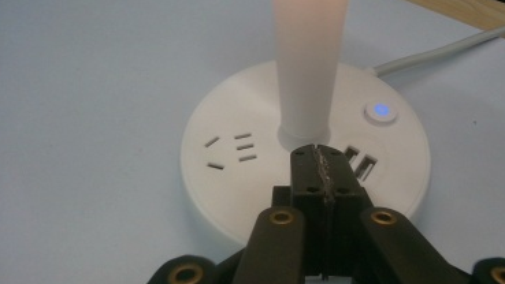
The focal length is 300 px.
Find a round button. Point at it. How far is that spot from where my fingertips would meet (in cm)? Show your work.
Where the fingertips would meet: at (309, 172), depth: about 11.2 cm
Round button: at (379, 111), depth: about 14.3 cm
Ahead = object depth - fingertip depth = 14.3 - 11.2 = 3.1 cm
Right of the fingertips: about 3.7 cm
Down from the fingertips: about -2.8 cm
Distance = sqrt(ahead^2 + right^2 + down^2) = sqrt(3.1^2 + 3.7^2 + (-2.8)^2) = 5.6 cm
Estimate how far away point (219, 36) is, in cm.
23.3
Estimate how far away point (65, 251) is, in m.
0.138
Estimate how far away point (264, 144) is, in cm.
13.5
